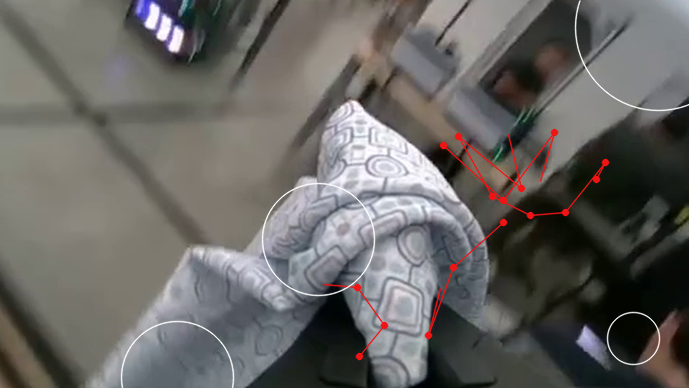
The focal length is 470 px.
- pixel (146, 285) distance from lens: 1.8 m
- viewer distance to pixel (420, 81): 2.8 m
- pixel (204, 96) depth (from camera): 3.2 m
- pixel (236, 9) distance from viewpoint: 3.4 m
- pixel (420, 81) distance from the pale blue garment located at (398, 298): 2.8 m
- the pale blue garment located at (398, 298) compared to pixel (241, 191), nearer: the pale blue garment located at (398, 298)
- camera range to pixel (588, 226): 2.9 m
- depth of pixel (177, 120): 2.8 m
